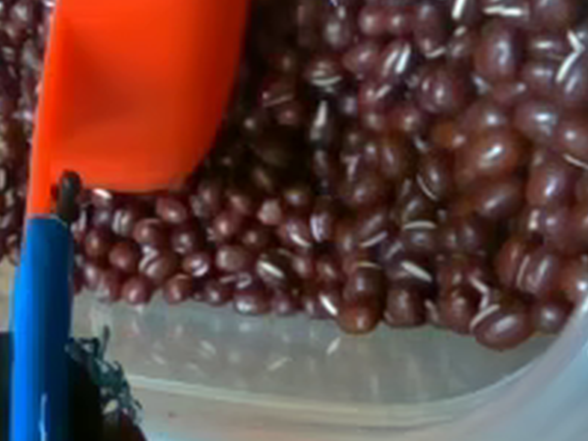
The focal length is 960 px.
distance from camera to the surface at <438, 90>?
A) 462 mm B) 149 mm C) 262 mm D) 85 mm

B

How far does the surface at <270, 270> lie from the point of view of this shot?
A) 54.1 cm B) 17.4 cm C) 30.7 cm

B

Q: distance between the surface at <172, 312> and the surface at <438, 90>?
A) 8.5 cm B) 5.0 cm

A

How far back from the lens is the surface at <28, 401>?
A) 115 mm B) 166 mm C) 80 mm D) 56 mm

C

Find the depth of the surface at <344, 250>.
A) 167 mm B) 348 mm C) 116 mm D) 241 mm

A

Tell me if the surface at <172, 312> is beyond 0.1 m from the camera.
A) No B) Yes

B

